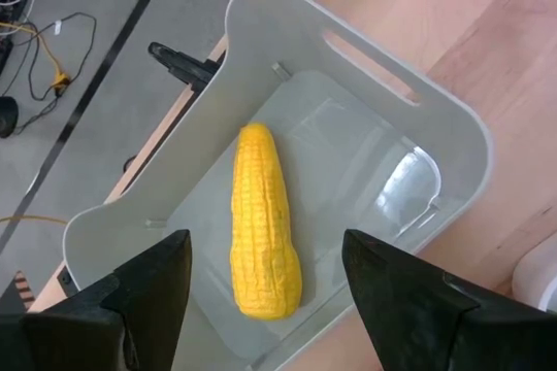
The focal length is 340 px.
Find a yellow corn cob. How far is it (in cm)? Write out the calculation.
Position in the image: (263, 223)
Edges: (255, 122), (269, 320)
Size in pixels = sqrt((269 - 255)**2 + (320 - 122)**2) = 198 px
Actual size ~ 12.3 cm
Distance from the camera = focal length * actual size / size in pixels = 340 * 12.3 / 198 = 21.1 cm
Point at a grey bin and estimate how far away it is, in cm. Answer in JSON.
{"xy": [439, 155], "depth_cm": 17.1}
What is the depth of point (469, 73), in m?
0.185
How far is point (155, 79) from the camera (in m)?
1.470
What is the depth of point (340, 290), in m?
0.205
